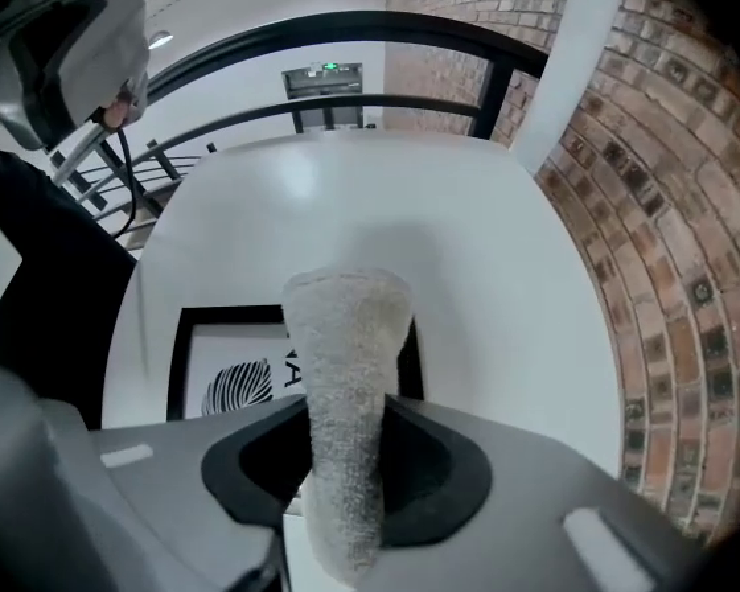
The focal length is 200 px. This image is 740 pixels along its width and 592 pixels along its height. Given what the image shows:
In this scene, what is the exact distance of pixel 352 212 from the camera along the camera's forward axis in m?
0.191

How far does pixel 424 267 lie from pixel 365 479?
15.2 centimetres

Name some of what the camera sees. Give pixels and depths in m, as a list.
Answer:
- grey-white cloth [341,361]: 0.092 m

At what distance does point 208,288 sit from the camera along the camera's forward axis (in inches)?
5.88

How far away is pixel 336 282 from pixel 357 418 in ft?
0.224

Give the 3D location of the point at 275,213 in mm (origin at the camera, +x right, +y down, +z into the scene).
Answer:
(-99, -88, 189)

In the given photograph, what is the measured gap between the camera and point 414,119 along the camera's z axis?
1.505 metres

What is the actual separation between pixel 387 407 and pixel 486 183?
0.285m

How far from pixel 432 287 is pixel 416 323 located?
34mm

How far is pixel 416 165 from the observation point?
232 millimetres

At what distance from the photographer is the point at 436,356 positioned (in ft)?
0.446

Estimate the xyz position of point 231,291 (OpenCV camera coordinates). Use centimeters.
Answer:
(-11.9, -0.4, 14.9)

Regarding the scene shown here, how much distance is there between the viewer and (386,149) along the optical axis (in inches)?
9.78

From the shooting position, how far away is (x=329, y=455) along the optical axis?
76 mm

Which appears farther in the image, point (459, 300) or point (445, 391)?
point (459, 300)

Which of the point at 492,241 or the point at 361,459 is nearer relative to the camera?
the point at 361,459

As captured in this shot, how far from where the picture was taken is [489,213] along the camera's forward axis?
0.658 ft

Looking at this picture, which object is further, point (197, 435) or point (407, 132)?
point (407, 132)
